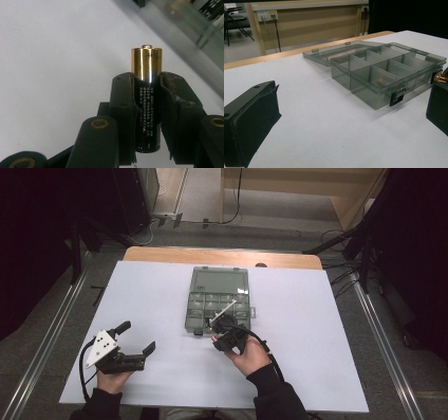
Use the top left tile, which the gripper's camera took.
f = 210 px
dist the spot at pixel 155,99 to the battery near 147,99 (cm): 0.4
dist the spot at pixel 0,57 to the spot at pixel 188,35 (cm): 13.6
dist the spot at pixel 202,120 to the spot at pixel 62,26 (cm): 12.5
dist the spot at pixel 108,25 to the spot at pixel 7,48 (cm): 7.7
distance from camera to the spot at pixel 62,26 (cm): 16.0
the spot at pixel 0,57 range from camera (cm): 16.6
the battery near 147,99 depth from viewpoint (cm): 9.2
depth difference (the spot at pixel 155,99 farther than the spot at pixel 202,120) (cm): 2.2
